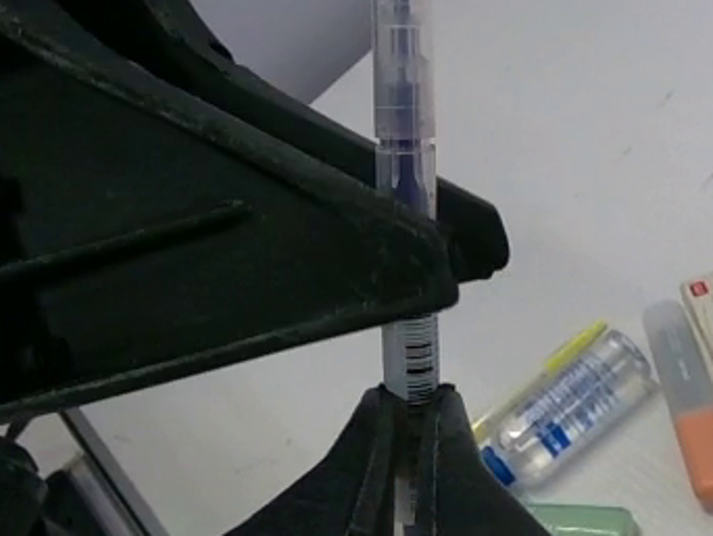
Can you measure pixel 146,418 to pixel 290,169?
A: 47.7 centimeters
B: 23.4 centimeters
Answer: A
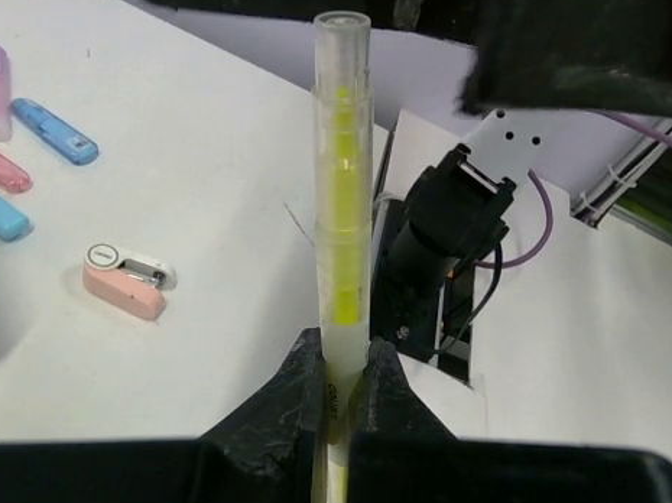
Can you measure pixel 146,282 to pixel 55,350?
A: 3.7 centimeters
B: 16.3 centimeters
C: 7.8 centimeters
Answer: C
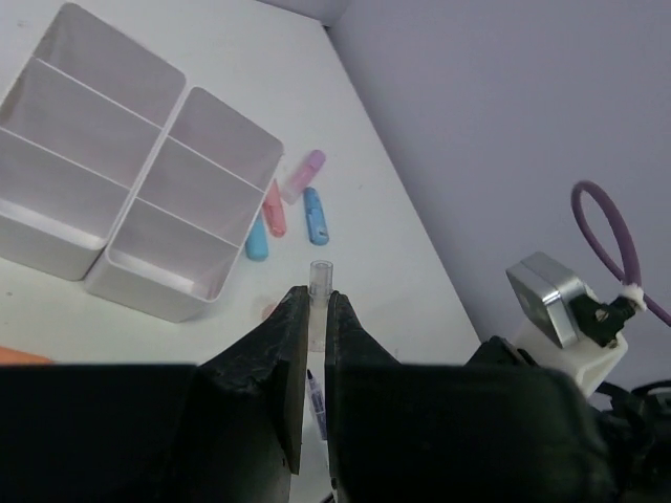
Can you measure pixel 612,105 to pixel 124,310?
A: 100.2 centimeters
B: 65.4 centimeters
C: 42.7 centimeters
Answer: B
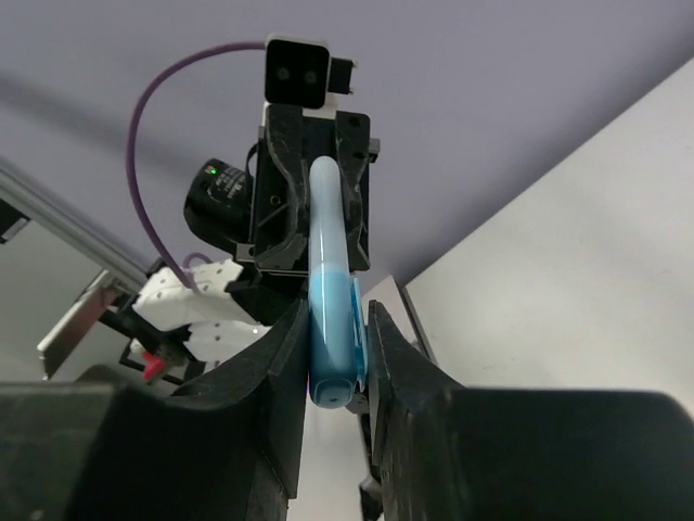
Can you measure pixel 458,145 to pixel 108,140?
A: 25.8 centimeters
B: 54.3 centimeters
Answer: B
